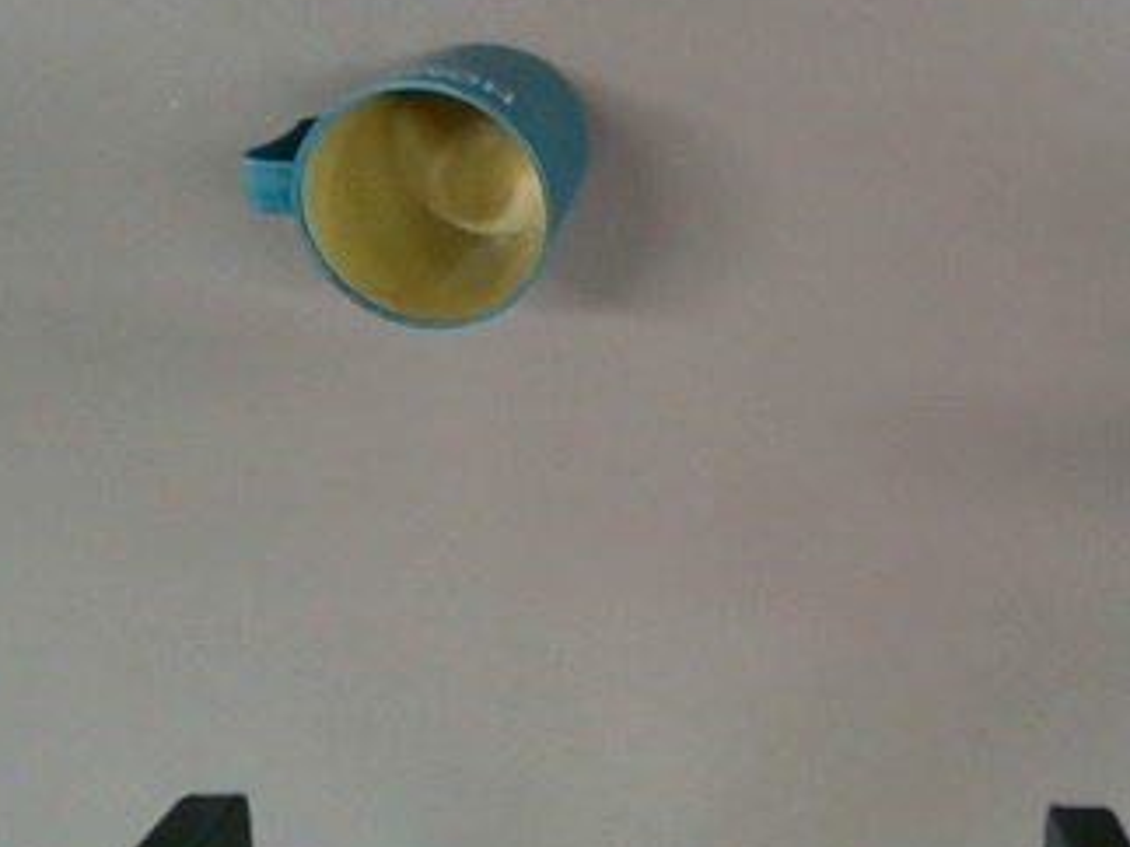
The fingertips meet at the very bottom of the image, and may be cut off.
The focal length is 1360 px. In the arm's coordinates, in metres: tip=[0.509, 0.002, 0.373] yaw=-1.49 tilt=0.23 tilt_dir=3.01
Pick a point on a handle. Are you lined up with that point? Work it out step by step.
Handle: pixel (271, 169)
Going straight down, the gripper lands at: (759, 167)
Error right in the image ≈ -0.158 m
Error up in the image ≈ 0.018 m
Image right, in the arm's axes = (cos(yaw), sin(yaw)) = (cos(-1.49), sin(-1.49)) = (0.081, -0.997)
Image up, in the arm's axes = (-sin(yaw), cos(yaw)) = (0.997, 0.081)
Move = error right × image right + error up × image up = -0.158 × (0.081, -0.997) + 0.018 × (0.997, 0.081) = (0.005, 0.159) m
Goal = tip + move = (0.509, 0.002) + (0.005, 0.159) = (0.514, 0.161) m
Distance to move = √(0.005² + 0.159²) = 0.159 m
Lined up (within 0.02 m)? 0.159 ≥ 0.02, so no
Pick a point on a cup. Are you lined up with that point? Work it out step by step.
Cup: pixel (428, 187)
Going straight down, the gripper lands at: (759, 167)
Error right in the image ≈ -0.129 m
Error up in the image ≈ -0.007 m
Image right, in the arm's axes = (cos(yaw), sin(yaw)) = (cos(-1.49), sin(-1.49)) = (0.081, -0.997)
Image up, in the arm's axes = (-sin(yaw), cos(yaw)) = (0.997, 0.081)
Move = error right × image right + error up × image up = -0.129 × (0.081, -0.997) + (-0.007) × (0.997, 0.081) = (-0.017, 0.128) m
Goal = tip + move = (0.509, 0.002) + (-0.017, 0.128) = (0.492, 0.130) m
Distance to move = √((-0.017)² + 0.128²) = 0.129 m
Lined up (within 0.02 m)? 0.129 ≥ 0.02, so no
